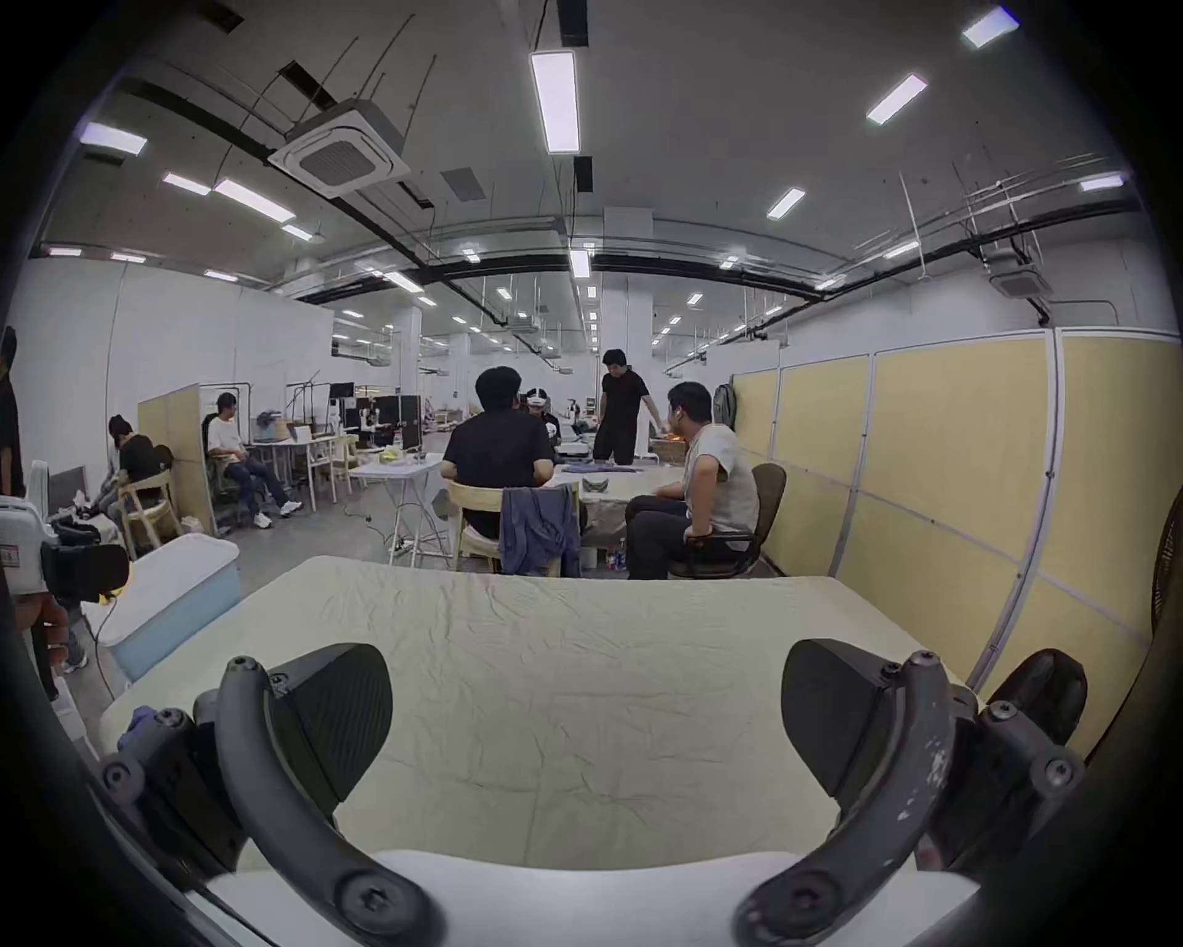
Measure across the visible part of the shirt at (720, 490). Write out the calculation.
True size ≈ 45.0 cm
Edges: (718, 424), (722, 532)
Size in pixels = √((722 − 718)² + (532 − 424)²) = 108 px
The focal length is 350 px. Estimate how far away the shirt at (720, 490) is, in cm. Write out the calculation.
Depth = focal length × true size / size in pixels = 350 × 45.0 / 108 = 145.8 cm
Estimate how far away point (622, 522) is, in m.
2.079
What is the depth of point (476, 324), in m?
7.367
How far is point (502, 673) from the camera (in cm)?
66.2
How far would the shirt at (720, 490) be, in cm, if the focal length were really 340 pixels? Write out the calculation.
Depth = focal length × true size / size in pixels = 340 × 45.0 / 108 = 141.7 cm
